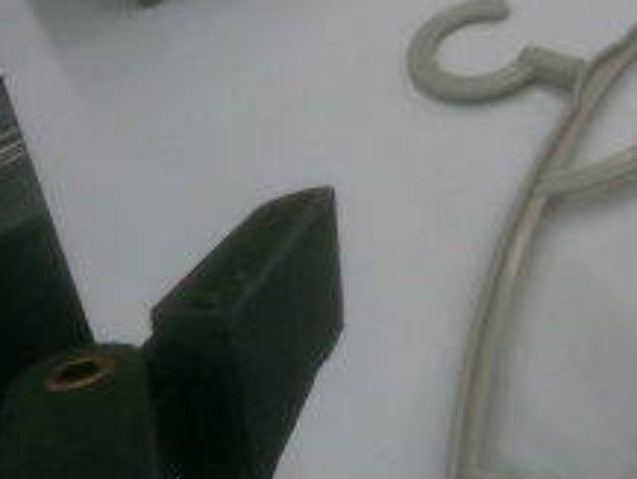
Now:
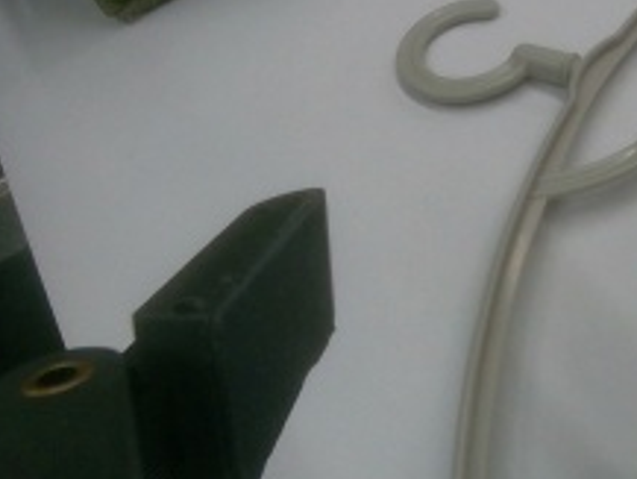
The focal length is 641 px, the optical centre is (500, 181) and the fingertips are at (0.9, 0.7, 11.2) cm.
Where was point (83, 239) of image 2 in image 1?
[104, 216]
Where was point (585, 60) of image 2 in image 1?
[589, 65]
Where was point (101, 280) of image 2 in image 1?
[122, 265]
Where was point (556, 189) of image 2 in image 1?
[556, 187]
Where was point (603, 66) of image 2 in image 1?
[606, 71]
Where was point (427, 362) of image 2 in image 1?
[427, 347]
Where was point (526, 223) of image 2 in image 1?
[526, 218]
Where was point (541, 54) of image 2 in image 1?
[548, 57]
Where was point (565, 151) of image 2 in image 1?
[566, 151]
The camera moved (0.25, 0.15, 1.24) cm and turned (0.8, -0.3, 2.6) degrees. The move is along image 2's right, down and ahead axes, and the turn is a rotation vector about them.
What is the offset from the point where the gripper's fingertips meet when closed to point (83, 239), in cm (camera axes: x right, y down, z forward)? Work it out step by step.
Same point in image 1: (104, 216)
Lens distortion: small
Without the rotation = (104, 216) rotated by (-0.8, 0.3, -2.6) degrees = (110, 243)
Parallax in x = 110 - 83 = 27 px
Pixels from centre = 110 - 500 = -390 px
Depth = (focal length * move right - pixels from centre * move ahead) / parallax = (641 * 0.25 - (-390) * 1.24) / 27 = (160.25 - (-483.6)) / 27 = 643.85 / 27 = 23.8 cm
Right of the camera ~ -15.6 cm
Down from the camera ~ 2.2 cm
Offset = (right, down, depth) - fingertips = (-15.6, 2.2, 23.8) - (0.9, 0.7, 11.2) = (-16.5, 1.5, 12.6) cm
Between the fingers? no
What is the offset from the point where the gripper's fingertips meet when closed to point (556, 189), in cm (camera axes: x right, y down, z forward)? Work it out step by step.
Same point in image 1: (556, 187)
Lens distortion: small
Without the rotation = (556, 187) rotated by (-0.8, 0.3, -2.6) degrees = (560, 193)
Parallax in x = 560 - 556 = 4 px, too small to triangulate
Depth by eye ~ 21.6 cm
Right of the camera = (x - centre x) * depth / focal length = (556 - 500) * 21.6 / 641 = 1.9 cm
Down from the camera = (y - centre y) * depth / focal length = (189 - 181) * 21.6 / 641 = 0.3 cm
Offset = (right, down, depth) - fingertips = (1.9, 0.3, 21.6) - (0.9, 0.7, 11.2) = (1.0, -0.4, 10.4) cm
Between the fingers? no
